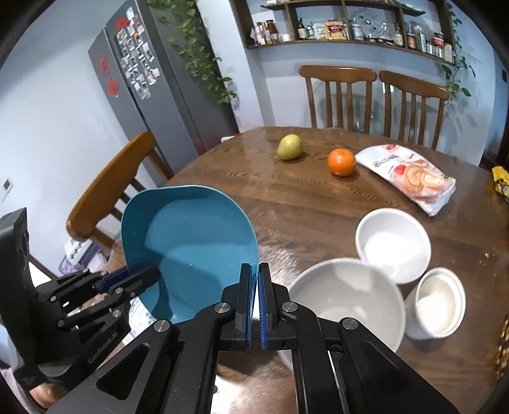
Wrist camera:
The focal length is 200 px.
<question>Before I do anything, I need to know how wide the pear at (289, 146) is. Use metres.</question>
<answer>Best guess: 0.057 metres.</answer>
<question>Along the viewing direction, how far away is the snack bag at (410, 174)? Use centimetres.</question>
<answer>Roughly 26.7 centimetres from the viewpoint.</answer>
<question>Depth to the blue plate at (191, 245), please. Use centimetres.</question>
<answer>That's 15.7 centimetres.</answer>
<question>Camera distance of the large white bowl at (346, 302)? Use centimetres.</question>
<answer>20.6 centimetres or so.</answer>
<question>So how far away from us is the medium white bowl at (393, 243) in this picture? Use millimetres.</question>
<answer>It's roughly 239 millimetres from the lens.</answer>
